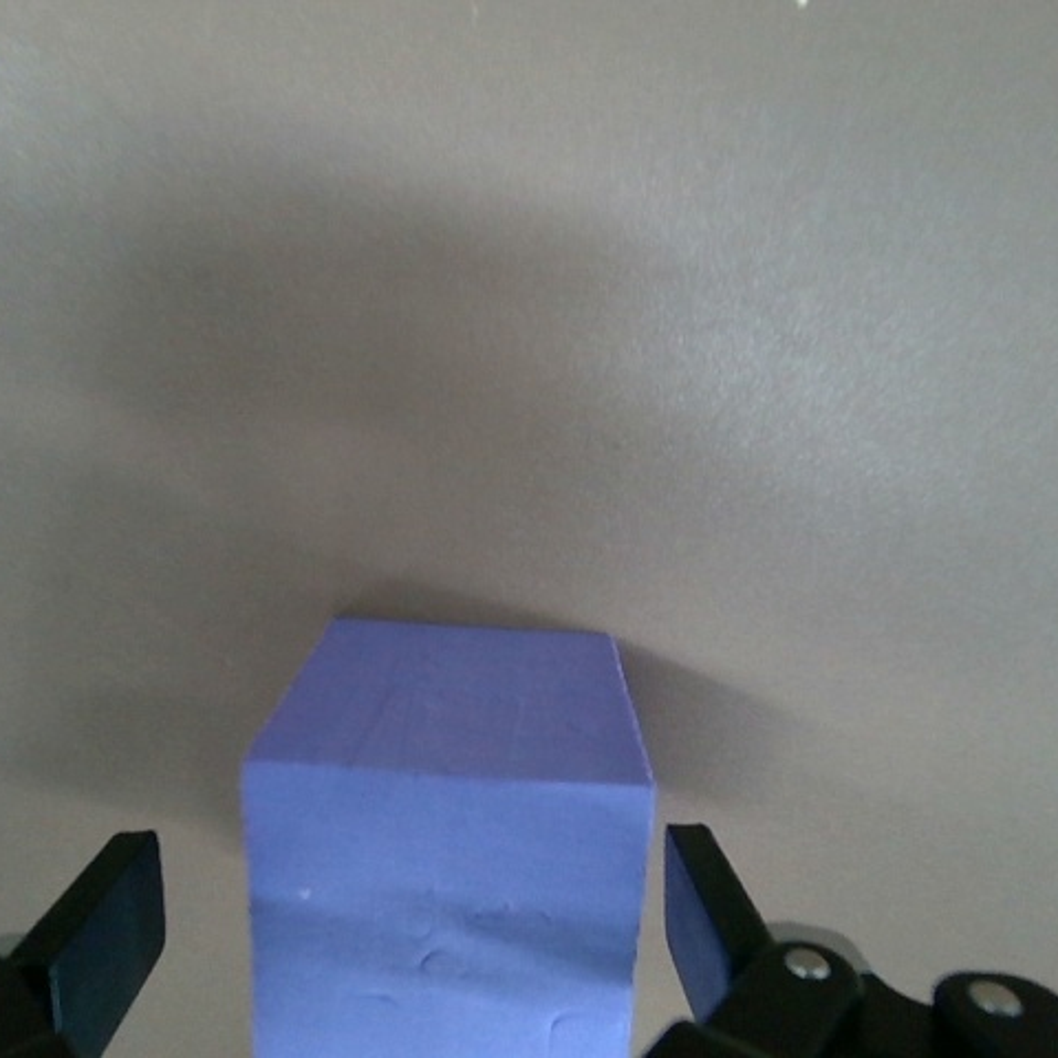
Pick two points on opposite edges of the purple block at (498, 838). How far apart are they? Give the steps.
True size ≈ 6.1 cm
Edges: (247, 838), (649, 838)
Apparent size = 649 - 247 = 402 px
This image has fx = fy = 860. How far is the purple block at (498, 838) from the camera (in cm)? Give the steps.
Depth = focal length · true size / apparent size = 860 · 6.1 / 402 = 13.0 cm
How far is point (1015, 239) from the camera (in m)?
0.154
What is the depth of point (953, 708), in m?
0.177
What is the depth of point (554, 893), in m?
0.129
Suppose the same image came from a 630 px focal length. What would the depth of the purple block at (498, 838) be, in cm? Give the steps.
Depth = focal length · true size / apparent size = 630 · 6.1 / 402 = 9.6 cm
